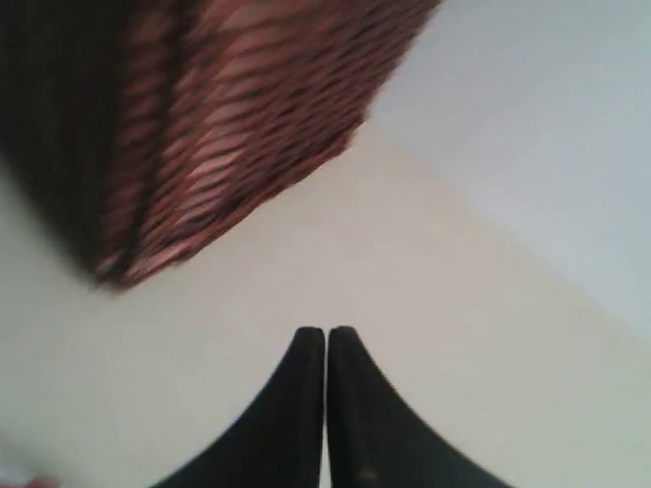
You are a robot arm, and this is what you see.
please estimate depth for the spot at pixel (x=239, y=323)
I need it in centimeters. Somewhere near 36.8cm.
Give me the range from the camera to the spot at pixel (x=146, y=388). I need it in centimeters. Roughly 31.9cm.
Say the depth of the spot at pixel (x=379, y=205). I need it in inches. About 19.7in.
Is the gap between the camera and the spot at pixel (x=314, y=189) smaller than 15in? Nope
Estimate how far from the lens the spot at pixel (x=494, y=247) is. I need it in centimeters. That's 52.9cm.
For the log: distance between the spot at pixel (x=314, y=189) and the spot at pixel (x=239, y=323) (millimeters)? Close to 162mm.
